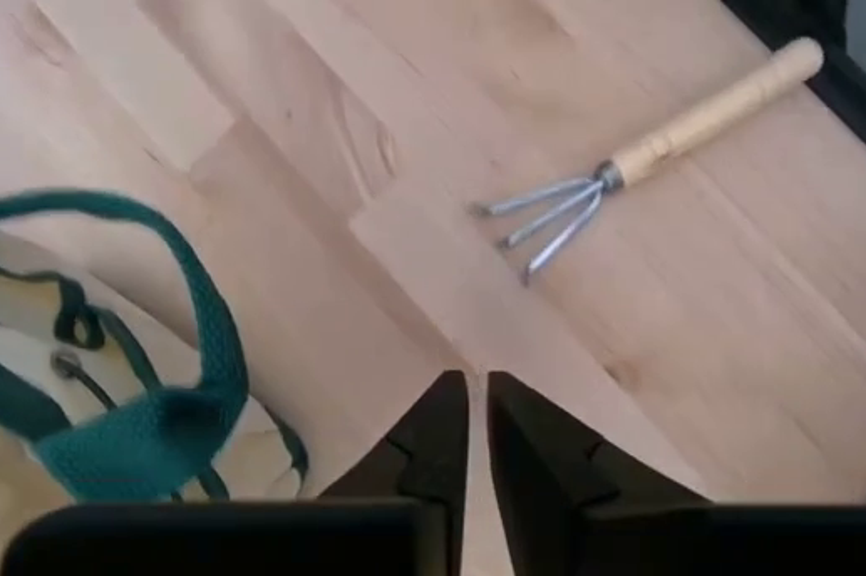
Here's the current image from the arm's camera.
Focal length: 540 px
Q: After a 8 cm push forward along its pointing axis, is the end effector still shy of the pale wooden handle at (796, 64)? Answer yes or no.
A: yes
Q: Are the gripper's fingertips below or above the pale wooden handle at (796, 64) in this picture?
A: below
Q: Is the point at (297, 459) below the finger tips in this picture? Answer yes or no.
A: yes
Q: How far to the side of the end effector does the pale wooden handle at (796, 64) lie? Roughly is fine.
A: right by 0.15 m
